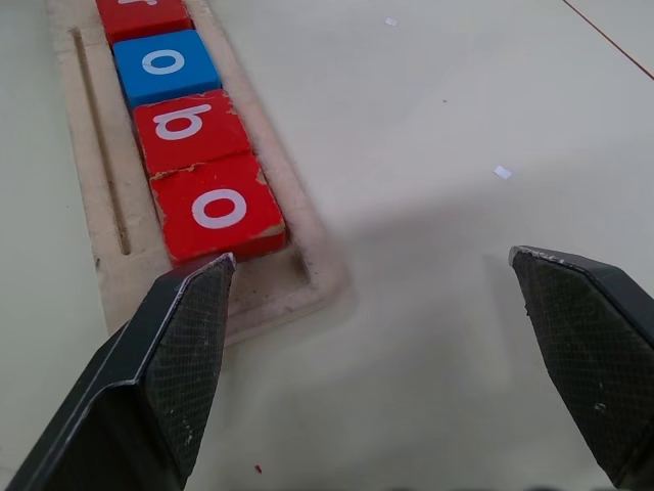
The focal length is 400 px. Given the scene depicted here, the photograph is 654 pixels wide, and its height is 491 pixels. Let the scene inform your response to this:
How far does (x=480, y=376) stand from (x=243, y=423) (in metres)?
0.060

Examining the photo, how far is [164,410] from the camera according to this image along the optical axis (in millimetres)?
62

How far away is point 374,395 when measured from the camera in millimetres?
101

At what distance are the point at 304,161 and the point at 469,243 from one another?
0.191 feet

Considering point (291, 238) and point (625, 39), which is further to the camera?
point (625, 39)

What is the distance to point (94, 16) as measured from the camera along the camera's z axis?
0.159 metres

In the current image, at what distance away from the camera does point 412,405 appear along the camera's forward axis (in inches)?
3.93

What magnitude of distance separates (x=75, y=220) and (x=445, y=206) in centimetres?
11.1

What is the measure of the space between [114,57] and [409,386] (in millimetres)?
151

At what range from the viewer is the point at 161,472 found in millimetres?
65

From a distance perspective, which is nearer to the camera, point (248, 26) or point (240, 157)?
point (240, 157)

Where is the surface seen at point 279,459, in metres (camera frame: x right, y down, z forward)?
(-0.010, 0.049, 0.092)

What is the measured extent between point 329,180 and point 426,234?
3.5cm

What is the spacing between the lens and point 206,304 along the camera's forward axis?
8.3cm

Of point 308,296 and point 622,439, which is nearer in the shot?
point 622,439

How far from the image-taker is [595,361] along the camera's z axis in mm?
71

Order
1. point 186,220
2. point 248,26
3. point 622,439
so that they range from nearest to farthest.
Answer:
point 622,439 < point 186,220 < point 248,26

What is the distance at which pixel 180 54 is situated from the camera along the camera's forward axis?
0.143m

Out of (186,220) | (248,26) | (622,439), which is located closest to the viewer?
(622,439)

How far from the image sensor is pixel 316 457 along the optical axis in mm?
93

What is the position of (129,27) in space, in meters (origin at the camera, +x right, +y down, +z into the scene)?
(-0.072, -0.082, 0.149)

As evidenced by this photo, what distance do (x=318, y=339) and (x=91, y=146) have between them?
0.091 m

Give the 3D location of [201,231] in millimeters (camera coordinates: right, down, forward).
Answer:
(-31, -3, 105)
